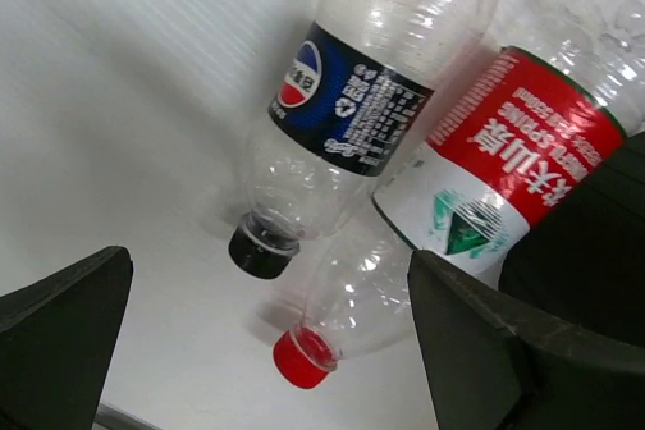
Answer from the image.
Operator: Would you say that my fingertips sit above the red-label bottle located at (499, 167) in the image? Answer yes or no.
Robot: No.
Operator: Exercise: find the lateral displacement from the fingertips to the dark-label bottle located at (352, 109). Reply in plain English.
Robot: 29 millimetres to the right, approximately.
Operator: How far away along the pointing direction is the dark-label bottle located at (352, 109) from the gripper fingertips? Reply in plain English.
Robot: Roughly 60 millimetres.
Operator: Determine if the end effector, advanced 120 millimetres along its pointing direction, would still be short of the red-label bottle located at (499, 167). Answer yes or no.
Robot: No.
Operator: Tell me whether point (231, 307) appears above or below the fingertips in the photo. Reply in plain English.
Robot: Point (231, 307) appears below the fingertips in the photo.
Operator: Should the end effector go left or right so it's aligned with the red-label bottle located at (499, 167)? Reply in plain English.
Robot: Going by the photo, right.
